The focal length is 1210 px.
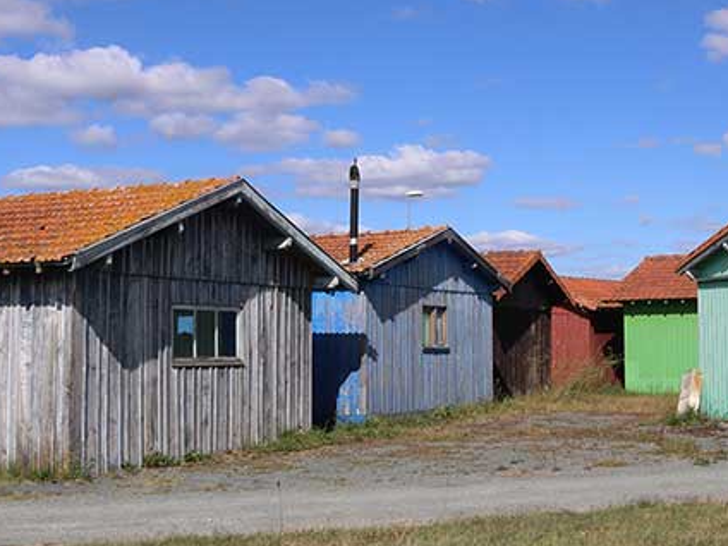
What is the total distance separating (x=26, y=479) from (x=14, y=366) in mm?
1587

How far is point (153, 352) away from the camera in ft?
58.8

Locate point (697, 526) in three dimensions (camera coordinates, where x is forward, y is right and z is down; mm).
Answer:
(10184, 2882, 2194)

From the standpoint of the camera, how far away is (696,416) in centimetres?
2279

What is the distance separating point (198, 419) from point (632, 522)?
30.6ft

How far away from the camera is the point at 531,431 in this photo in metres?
22.1

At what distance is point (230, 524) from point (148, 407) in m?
6.30

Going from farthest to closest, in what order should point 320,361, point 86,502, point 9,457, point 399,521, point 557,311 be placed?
point 557,311
point 320,361
point 9,457
point 86,502
point 399,521

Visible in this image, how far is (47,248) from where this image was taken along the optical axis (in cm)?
1666

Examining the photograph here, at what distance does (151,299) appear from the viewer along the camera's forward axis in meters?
17.9

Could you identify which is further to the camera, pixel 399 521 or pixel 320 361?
pixel 320 361

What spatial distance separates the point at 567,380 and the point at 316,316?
10640mm

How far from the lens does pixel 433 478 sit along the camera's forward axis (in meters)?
15.2

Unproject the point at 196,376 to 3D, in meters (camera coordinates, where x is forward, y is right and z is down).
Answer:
(18.63, -2.50, 1.57)

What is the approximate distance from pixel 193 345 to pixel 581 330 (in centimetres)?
1800

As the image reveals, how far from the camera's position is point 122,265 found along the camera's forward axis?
17.4m

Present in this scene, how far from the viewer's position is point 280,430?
20.2 m

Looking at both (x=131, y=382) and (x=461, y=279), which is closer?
(x=131, y=382)

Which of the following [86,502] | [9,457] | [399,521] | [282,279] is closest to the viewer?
[399,521]

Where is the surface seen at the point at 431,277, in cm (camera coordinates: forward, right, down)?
(2702, 153, 10)

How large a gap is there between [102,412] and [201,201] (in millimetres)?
3434

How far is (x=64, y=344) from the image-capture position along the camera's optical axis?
1658 centimetres

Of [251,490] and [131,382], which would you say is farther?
[131,382]
